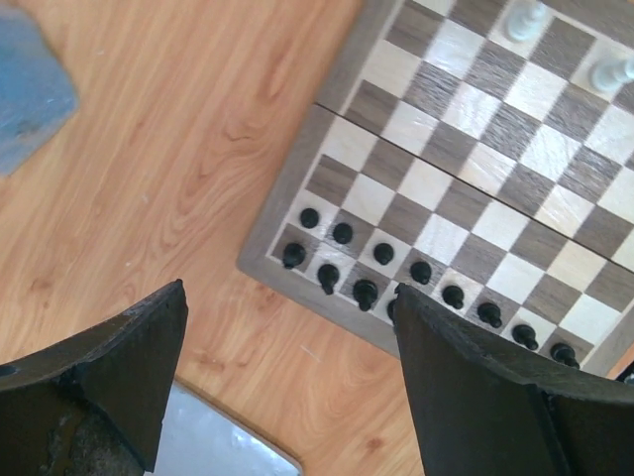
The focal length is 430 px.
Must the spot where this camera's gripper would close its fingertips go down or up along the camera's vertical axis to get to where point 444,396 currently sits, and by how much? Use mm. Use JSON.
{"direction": "down", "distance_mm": 19}

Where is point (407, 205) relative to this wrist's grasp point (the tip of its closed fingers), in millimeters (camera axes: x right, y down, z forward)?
(76, -43, 172)

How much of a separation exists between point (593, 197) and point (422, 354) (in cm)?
25.4

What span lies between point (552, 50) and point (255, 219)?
0.245 metres

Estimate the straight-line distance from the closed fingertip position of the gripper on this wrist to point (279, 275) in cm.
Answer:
19.6

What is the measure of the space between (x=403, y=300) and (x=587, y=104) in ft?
0.797

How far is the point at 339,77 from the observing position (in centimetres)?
30.8

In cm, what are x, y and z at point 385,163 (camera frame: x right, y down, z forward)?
(5.0, -5.4, 31.6)

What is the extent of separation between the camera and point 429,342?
0.114 meters

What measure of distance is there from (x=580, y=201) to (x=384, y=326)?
16.5cm

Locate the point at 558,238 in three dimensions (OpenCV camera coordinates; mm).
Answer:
(171, 0, 313)

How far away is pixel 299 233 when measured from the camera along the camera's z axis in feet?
1.097

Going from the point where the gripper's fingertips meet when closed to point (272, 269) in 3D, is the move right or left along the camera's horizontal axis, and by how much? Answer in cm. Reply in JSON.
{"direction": "left", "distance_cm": 2.6}

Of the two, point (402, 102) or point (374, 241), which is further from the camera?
point (374, 241)

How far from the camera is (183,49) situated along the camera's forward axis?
0.341 m

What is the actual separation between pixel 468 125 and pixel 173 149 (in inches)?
9.17

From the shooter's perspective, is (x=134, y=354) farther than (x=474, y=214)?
No

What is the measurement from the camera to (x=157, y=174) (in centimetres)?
36.4

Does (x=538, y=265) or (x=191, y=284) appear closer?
(x=538, y=265)

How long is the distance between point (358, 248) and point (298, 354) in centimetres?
11.9

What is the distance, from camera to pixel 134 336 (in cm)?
9.6

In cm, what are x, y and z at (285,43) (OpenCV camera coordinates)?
(-2.5, -15.1, 33.1)

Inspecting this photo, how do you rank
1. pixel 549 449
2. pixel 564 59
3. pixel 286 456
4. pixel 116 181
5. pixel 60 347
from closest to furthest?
pixel 549 449
pixel 60 347
pixel 564 59
pixel 116 181
pixel 286 456

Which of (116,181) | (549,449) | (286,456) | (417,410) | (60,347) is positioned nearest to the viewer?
(549,449)

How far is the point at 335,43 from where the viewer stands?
12.90 inches

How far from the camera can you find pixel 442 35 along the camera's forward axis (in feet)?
0.970

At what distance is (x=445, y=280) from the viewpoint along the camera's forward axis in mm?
329
